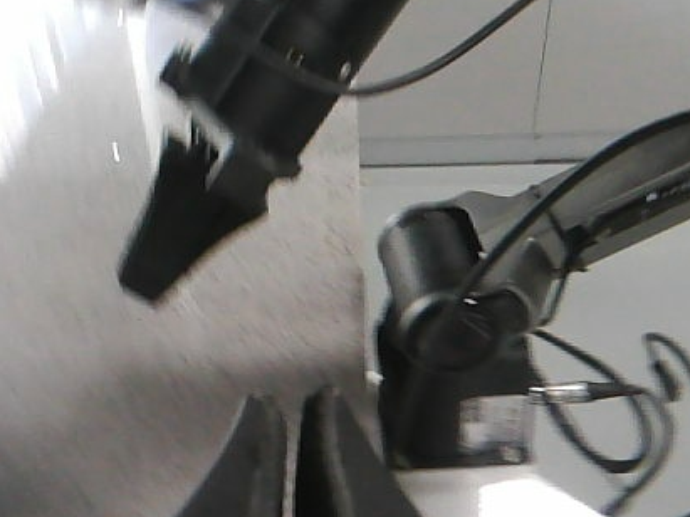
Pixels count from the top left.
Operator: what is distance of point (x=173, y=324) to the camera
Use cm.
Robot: 52.0
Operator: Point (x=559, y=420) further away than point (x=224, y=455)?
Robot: Yes.
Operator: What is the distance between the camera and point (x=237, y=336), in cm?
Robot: 51.1
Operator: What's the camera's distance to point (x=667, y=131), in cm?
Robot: 46.9
